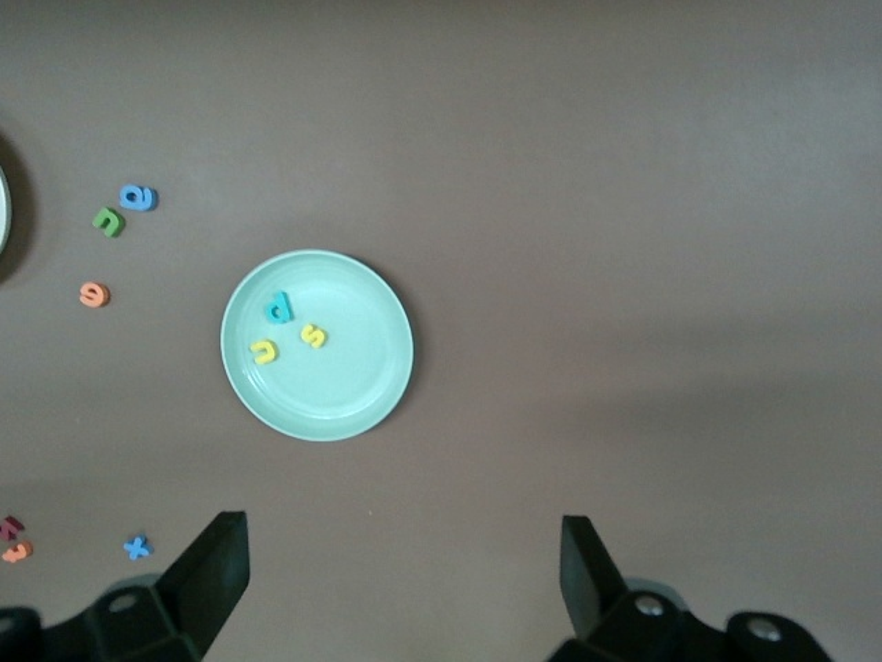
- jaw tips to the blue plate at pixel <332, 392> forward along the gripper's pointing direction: 404 mm
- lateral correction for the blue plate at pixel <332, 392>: left
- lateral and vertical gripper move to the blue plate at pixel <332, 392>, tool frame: 105 mm left, then 50 mm down
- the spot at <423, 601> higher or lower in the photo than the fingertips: lower
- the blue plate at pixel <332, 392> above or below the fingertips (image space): above
